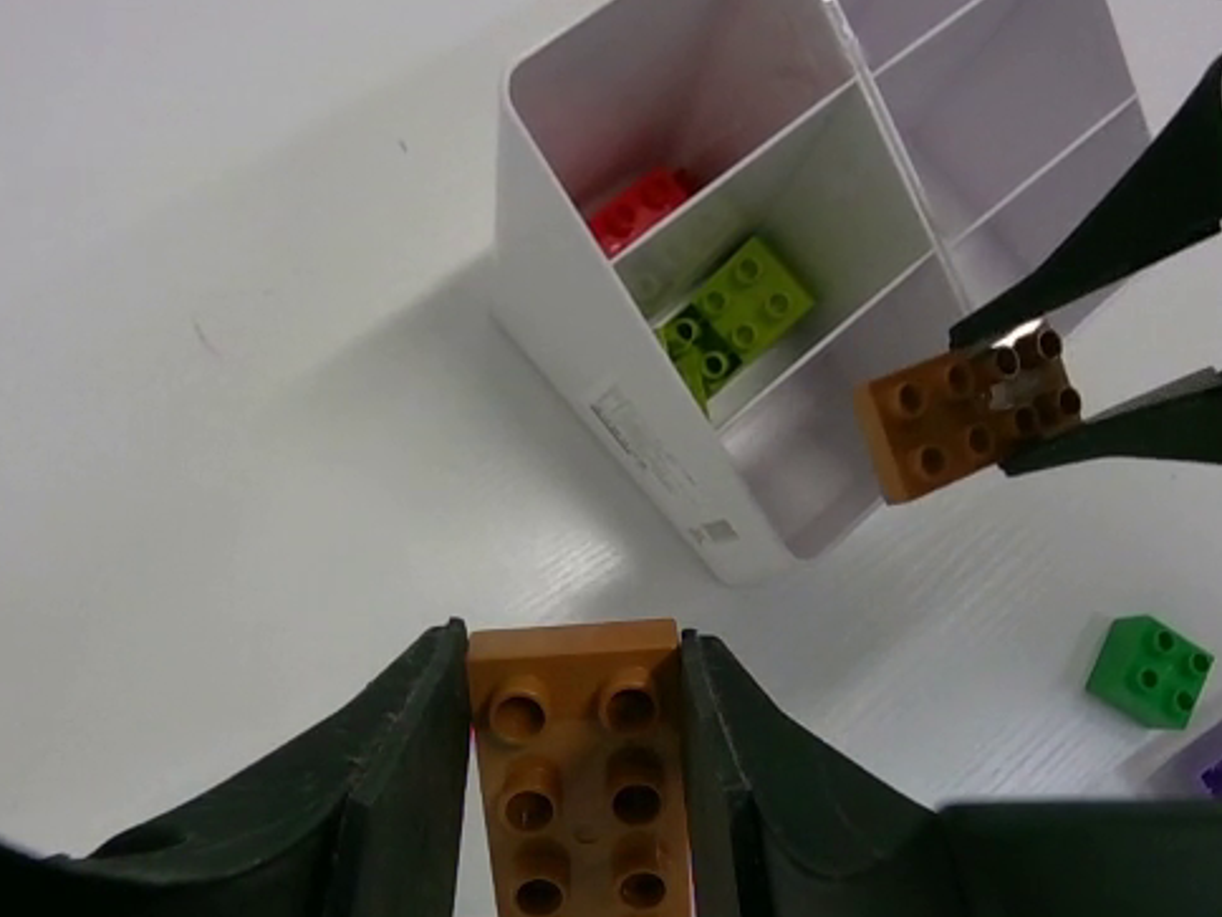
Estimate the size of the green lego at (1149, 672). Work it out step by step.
True size ≈ 3.5 cm
Opposite edges: (1128, 716), (1170, 633)
Apparent size = √((1170 - 1128)² + (716 - 633)²) = 93 px
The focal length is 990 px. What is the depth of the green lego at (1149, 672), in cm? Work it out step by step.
Depth = focal length · true size / apparent size = 990 · 3.5 / 93 = 37.3 cm
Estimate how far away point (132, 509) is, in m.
0.329
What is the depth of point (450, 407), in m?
0.354
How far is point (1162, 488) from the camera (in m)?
0.397
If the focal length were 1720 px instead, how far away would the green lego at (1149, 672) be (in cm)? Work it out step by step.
Depth = focal length · true size / apparent size = 1720 · 3.5 / 93 = 64.7 cm
